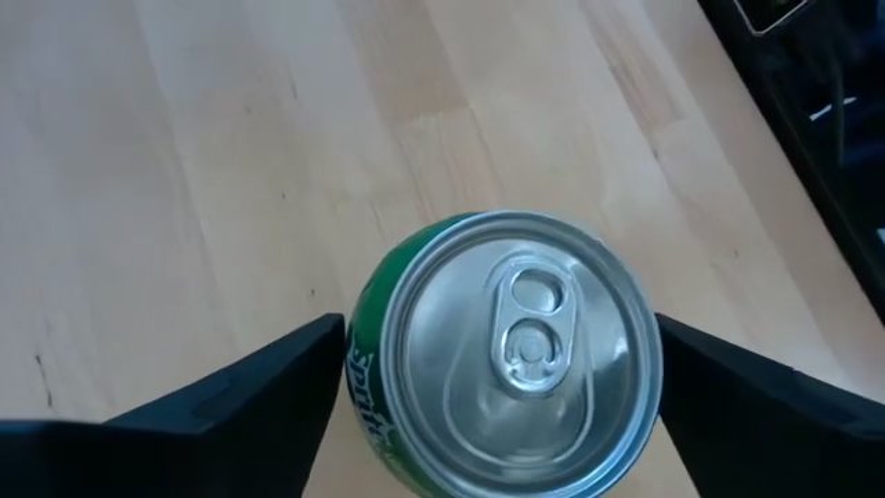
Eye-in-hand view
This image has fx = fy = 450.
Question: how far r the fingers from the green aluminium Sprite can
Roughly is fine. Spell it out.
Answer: two centimetres

